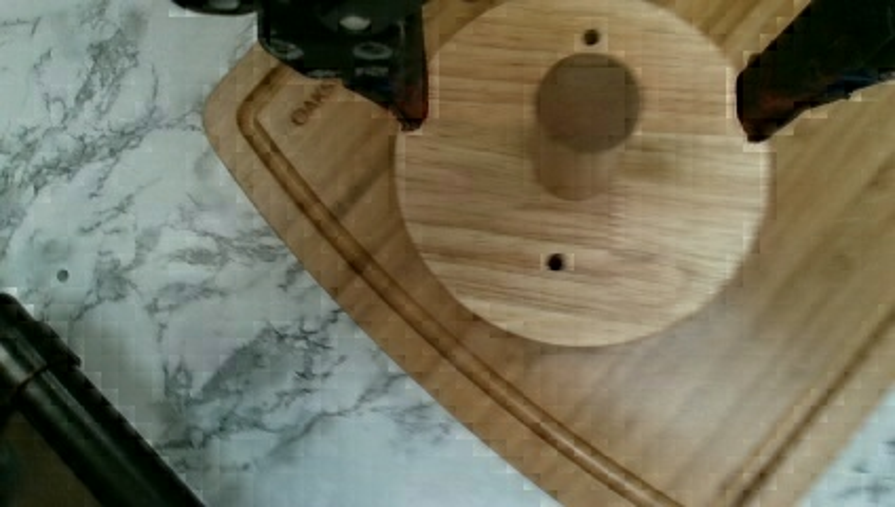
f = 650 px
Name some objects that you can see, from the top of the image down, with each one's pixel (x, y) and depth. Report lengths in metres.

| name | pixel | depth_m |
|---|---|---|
| round wooden lid | [687, 199] | 0.247 |
| black metal bar | [41, 379] | 0.220 |
| wooden cutting board | [748, 400] | 0.258 |

